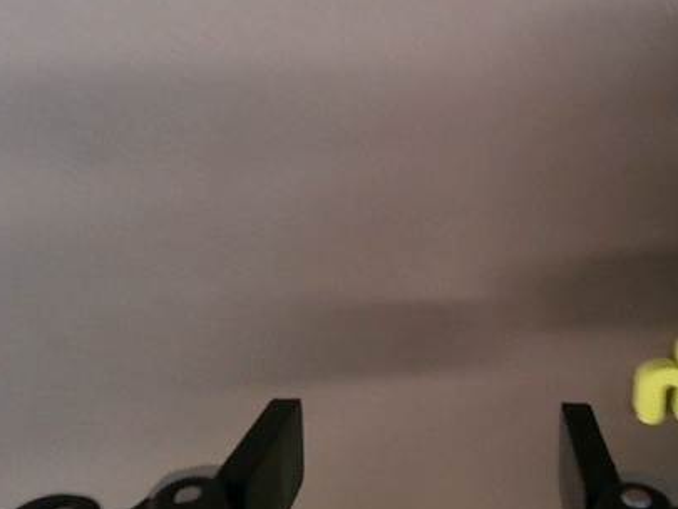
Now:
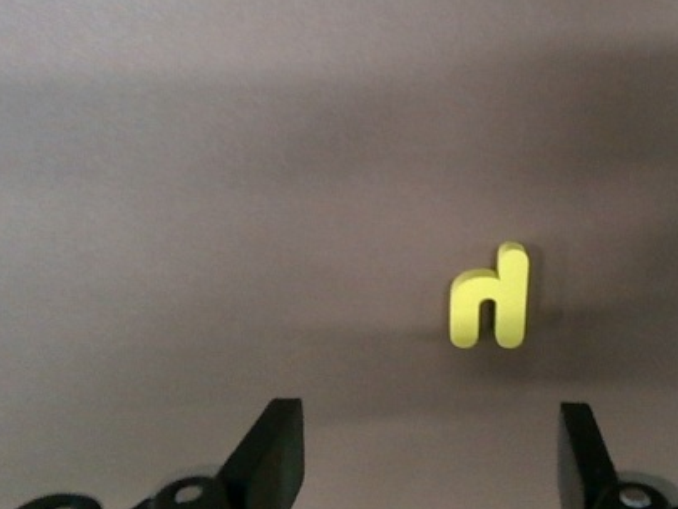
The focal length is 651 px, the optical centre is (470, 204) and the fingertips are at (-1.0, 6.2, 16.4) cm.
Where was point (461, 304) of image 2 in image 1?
[646, 387]
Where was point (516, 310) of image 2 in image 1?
out of view
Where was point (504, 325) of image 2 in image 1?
out of view
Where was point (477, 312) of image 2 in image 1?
[662, 395]
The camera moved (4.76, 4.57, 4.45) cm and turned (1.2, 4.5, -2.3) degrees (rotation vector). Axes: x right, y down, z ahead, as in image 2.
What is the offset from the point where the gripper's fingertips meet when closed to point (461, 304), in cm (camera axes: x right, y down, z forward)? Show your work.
Match in image 1: (646, 387)
Lens distortion: small
Corrected for the turn = (646, 387) rotated by (-1.2, -4.5, 2.3) degrees = (585, 404)
Shift in x = 585 − 461 = 124 px
Pixels from centre = 585 − 470 = 115 px
Depth = (focal length × move right − pixels from centre × move ahead) ÷ shift = (651 × 4.76 − 115 × 4.45) ÷ 124 = (3098.76 − 511.75) ÷ 124 = 2587.01 ÷ 124 = 20.9 cm
Right of the camera = (x − centre x) × depth ÷ focal length = (461 − 470) × 20.9 ÷ 651 = -0.3 cm
Down from the camera = (y − centre y) × depth ÷ focal length = (304 − 204) × 20.9 ÷ 651 = 3.2 cm
From the fingertips = (right, down, depth) − fingertips = (-0.3, 3.2, 20.9) − (-1.0, 6.2, 16.4) = (0.7, -3.0, 4.5) cm
Between the fingers? no
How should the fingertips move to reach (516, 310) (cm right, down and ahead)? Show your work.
Match in image 1: out of view, so can't triangulate
Depth ≈ 20.1 cm
Right of the camera = (x − centre x) × depth ÷ focal length = (516 − 470) × 20.1 ÷ 651 = 1.4 cm
Down from the camera = (y − centre y) × depth ÷ focal length = (310 − 204) × 20.1 ÷ 651 = 3.3 cm
From the fingertips = (right, down, depth) − fingertips = (1.4, 3.3, 20.1) − (-1.0, 6.2, 16.4) = (2.4, -2.9, 3.7) cm
Between the fingers? no
